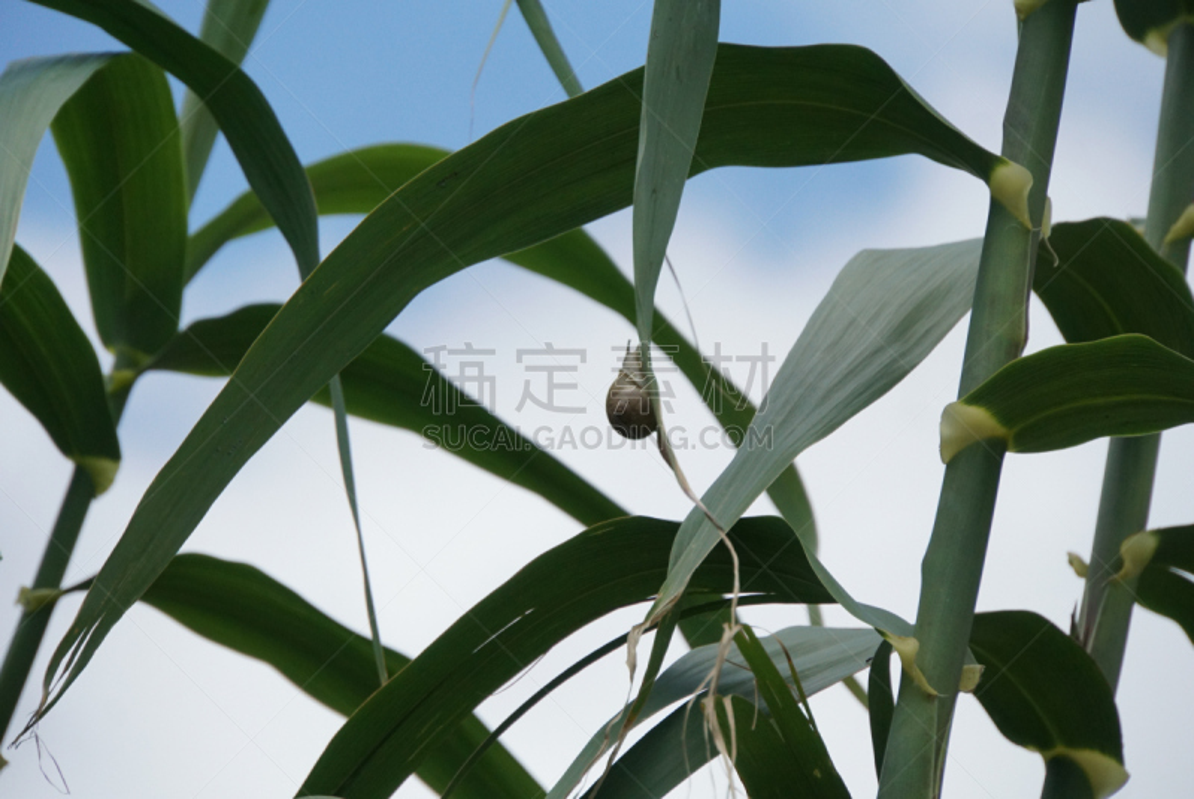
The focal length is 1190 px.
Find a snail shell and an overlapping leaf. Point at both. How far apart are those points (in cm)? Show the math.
Snail shell: pixel (630, 400), depth ≈ 40.1 cm
Overlapping leaf: pixel (464, 232), depth ≈ 41.4 cm
Difference across the image ≈ 8.2 cm
Depth difference = 41.4 - 40.1 = 1.3 cm
Distance = √(difference across the image² + depth difference²) = √(8.2² + 1.3²) = 8.3 cm
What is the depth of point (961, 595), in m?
0.380
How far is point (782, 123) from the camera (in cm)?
42.6
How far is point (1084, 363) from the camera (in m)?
0.381
